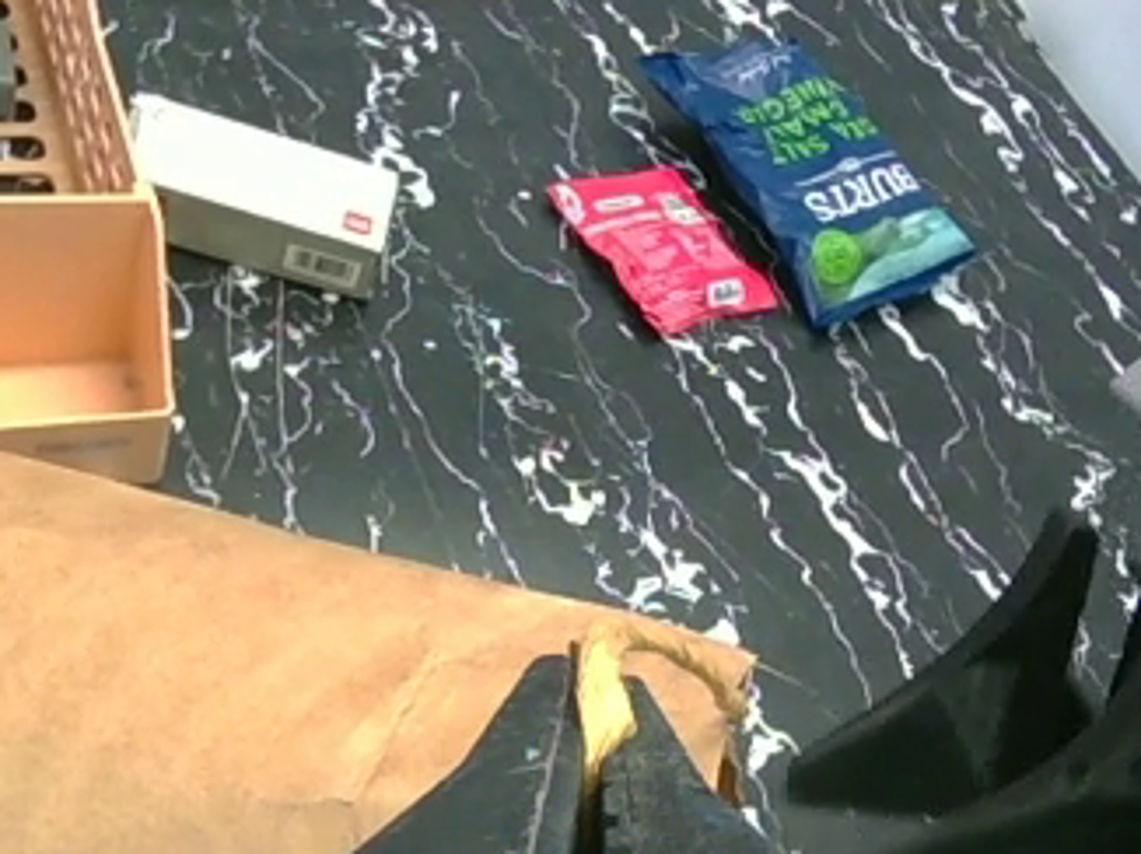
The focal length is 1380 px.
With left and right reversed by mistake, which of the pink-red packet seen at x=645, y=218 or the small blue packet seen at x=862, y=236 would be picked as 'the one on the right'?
The pink-red packet.

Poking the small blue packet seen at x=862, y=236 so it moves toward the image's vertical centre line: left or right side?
Right.

